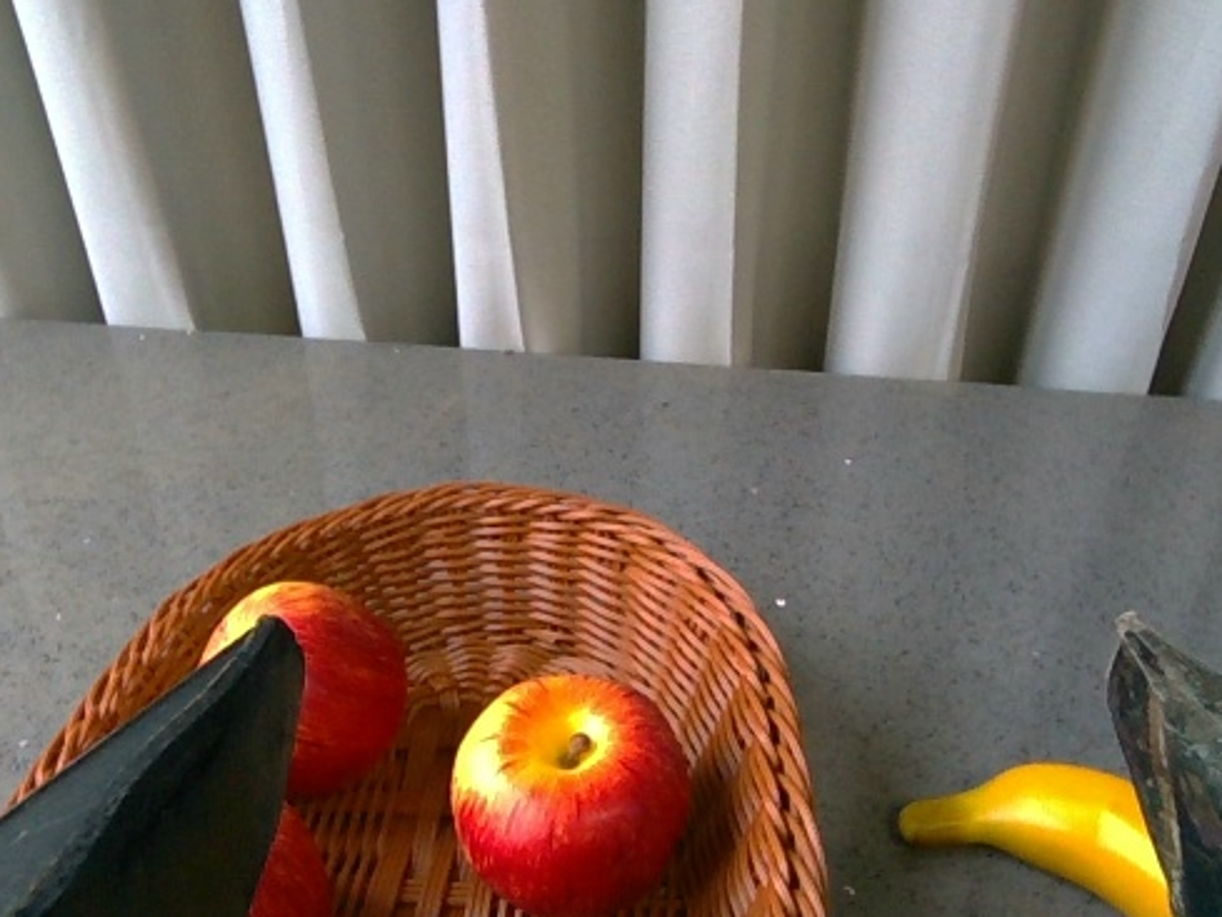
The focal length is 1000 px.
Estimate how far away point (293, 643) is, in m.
0.10
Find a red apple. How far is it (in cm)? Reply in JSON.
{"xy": [571, 773], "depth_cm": 28.9}
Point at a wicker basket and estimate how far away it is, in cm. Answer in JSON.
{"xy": [503, 585], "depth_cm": 43.4}
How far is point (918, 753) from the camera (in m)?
0.40
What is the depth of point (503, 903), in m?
0.33
